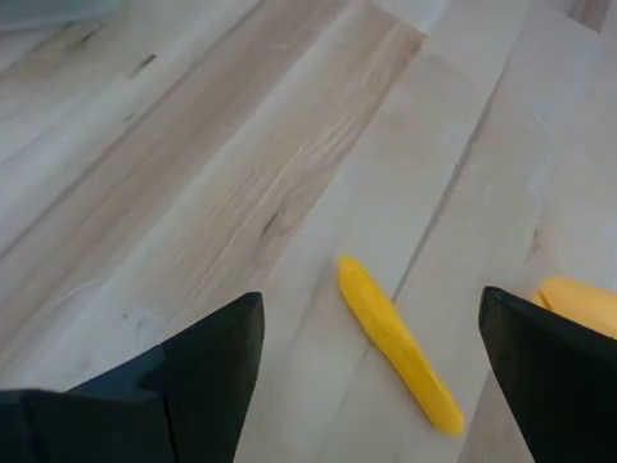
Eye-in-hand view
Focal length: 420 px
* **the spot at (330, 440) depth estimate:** 13.2 cm
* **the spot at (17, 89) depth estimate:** 16.6 cm
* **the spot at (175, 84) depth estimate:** 17.8 cm
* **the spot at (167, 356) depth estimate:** 7.1 cm
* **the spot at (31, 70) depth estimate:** 17.1 cm
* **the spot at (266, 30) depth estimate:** 19.9 cm
